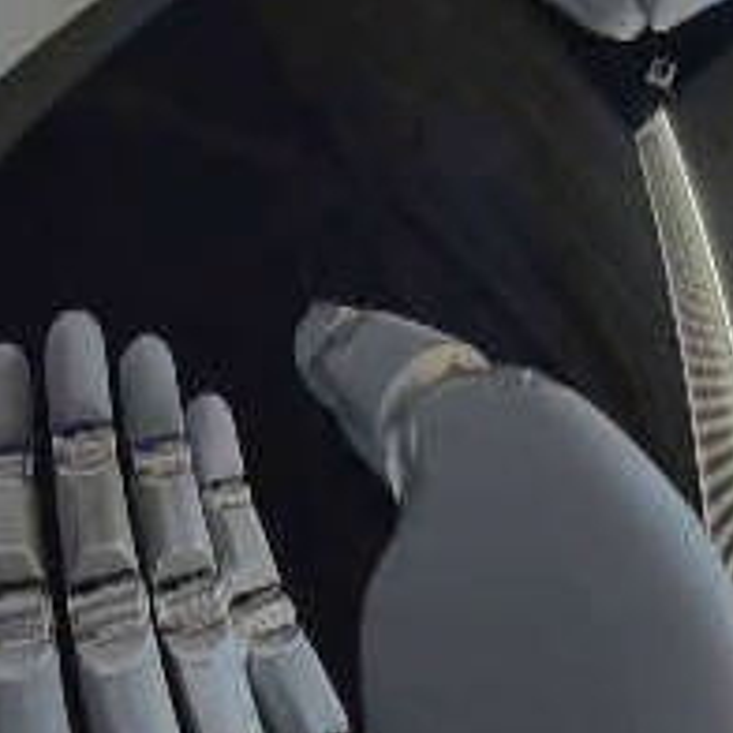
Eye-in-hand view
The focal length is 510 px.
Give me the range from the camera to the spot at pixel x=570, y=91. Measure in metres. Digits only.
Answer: 1.89
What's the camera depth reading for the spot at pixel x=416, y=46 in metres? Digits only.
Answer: 1.26
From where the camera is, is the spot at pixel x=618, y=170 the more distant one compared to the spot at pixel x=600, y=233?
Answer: Yes
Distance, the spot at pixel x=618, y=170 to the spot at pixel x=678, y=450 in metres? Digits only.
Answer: 1.01
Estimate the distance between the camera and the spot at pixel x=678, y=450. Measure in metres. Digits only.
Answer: 1.36
